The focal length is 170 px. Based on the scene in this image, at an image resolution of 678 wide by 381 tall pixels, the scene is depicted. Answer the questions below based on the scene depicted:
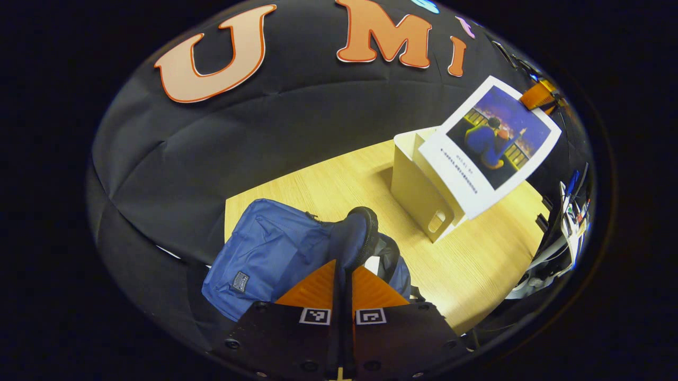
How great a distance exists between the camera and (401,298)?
7.9 centimetres

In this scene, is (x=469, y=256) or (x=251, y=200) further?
(x=251, y=200)

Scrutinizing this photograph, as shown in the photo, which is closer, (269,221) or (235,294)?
(235,294)

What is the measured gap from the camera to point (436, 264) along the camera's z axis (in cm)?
32.4

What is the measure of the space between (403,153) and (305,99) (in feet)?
1.008

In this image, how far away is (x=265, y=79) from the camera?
28.8 cm

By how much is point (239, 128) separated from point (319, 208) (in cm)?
35.4

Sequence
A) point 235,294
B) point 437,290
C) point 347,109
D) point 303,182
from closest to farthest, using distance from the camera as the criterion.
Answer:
point 235,294 < point 437,290 < point 347,109 < point 303,182

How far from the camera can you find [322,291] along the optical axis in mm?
91

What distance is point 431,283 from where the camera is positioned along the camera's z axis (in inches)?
11.61

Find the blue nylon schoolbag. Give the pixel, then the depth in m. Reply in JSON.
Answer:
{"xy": [275, 251], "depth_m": 0.305}

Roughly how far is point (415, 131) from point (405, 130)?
1.025ft

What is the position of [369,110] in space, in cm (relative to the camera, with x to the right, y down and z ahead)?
(10.6, -32.7, 49.8)

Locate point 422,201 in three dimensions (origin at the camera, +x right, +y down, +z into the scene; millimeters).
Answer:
(191, 13, 351)

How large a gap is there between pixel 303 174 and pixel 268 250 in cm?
36.3

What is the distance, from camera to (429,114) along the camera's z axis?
0.598 metres

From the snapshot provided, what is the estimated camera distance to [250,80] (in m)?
0.274

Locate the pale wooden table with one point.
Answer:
(476, 264)

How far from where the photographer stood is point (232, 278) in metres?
0.244
